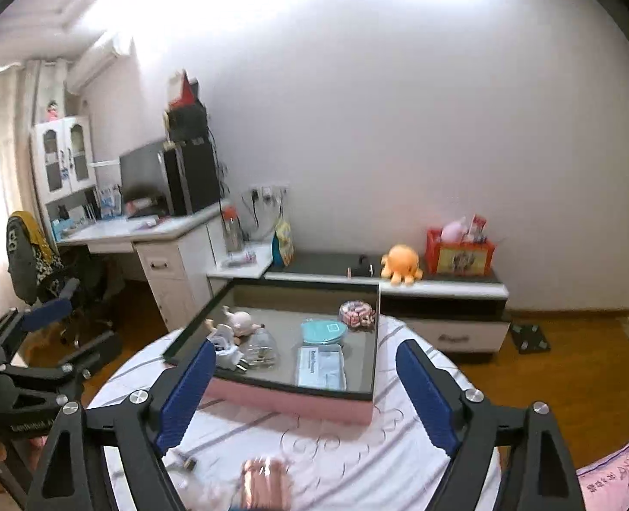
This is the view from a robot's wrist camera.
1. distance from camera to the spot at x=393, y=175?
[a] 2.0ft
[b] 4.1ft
b
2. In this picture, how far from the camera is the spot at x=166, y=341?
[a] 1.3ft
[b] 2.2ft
a
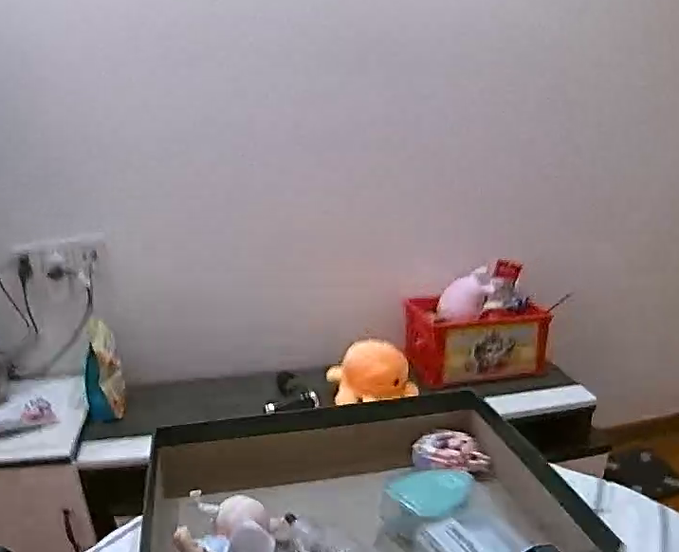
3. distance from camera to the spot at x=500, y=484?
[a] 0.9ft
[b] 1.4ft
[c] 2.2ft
b
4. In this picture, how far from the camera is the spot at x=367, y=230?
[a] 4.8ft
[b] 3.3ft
a
